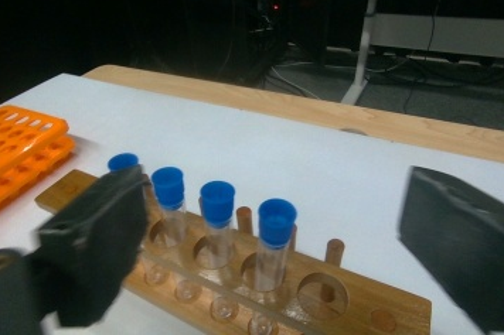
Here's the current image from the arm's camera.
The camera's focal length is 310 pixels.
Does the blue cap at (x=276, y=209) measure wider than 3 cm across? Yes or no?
no

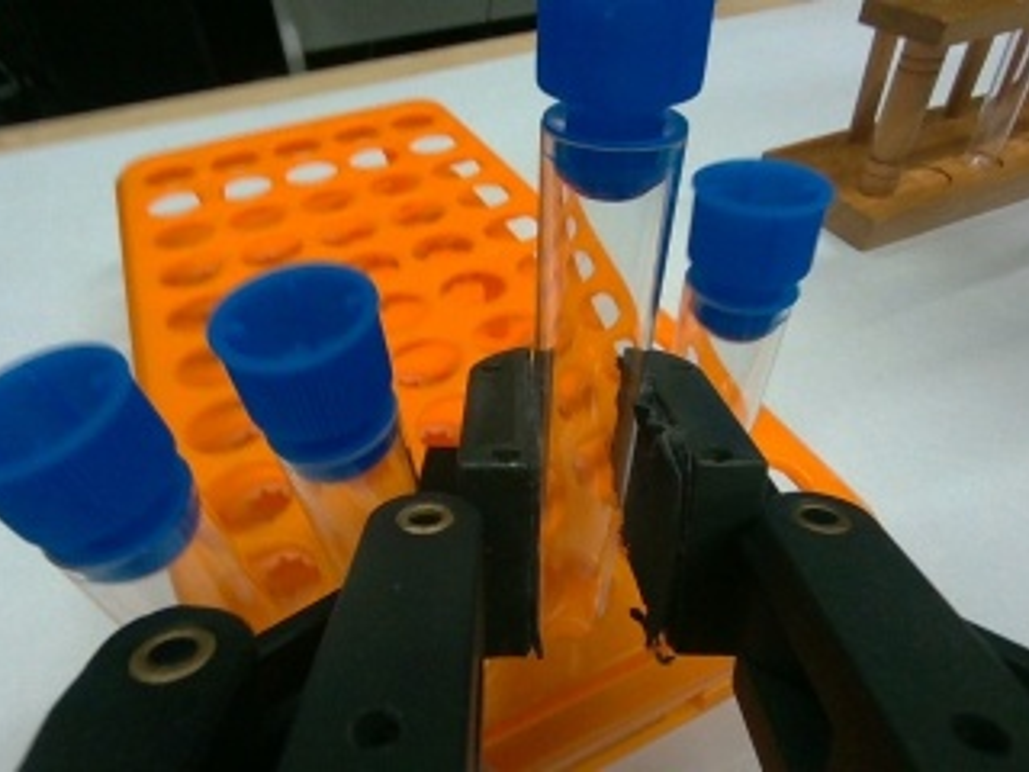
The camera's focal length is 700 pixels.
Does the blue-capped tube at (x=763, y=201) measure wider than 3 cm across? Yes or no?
no

